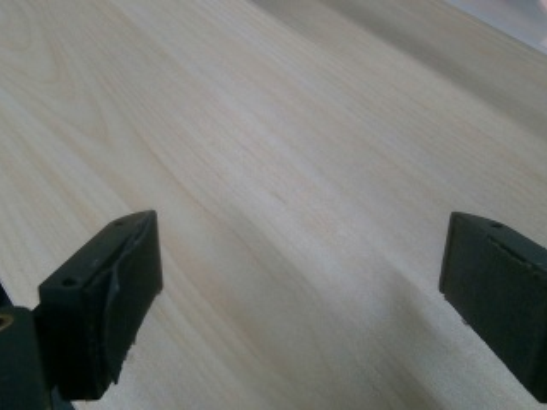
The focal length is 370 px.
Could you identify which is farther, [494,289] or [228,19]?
[228,19]

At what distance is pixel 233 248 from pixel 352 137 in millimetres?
63

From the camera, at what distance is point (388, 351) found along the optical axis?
4.45 inches

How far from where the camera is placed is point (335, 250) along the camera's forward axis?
0.417ft

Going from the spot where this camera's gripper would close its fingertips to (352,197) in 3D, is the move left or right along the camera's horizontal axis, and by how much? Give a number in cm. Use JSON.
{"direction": "right", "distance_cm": 2.2}

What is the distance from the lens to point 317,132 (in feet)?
0.48

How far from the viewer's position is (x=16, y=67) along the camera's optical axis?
6.90 inches

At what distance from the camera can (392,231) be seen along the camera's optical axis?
128mm

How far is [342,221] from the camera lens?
131 mm

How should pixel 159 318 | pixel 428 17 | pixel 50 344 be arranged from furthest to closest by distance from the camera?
pixel 428 17 > pixel 159 318 > pixel 50 344

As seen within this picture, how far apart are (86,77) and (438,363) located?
0.594 ft

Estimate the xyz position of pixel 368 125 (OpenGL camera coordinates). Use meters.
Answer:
(0.037, 0.031, -0.146)

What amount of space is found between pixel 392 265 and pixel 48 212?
0.13 m

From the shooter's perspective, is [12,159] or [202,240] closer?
[202,240]

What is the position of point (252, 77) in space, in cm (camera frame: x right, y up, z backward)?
(-0.9, 5.5, -16.0)

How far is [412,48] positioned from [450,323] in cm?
11.3

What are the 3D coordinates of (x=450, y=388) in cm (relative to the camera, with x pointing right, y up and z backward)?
(5.1, -5.3, -10.8)

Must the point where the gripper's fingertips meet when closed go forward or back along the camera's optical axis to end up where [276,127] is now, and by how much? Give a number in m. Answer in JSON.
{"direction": "forward", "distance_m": 0.037}

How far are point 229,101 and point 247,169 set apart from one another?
0.03 m

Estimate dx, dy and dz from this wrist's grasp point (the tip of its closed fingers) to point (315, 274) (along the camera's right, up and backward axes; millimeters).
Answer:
(7, -17, -12)

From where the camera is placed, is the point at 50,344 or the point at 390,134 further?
the point at 390,134

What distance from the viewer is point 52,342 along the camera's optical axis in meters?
0.06

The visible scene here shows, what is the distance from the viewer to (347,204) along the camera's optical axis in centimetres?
13.4

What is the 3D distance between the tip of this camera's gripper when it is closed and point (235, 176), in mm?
40

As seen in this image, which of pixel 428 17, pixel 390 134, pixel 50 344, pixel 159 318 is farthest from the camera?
pixel 428 17

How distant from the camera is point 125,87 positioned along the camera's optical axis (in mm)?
164
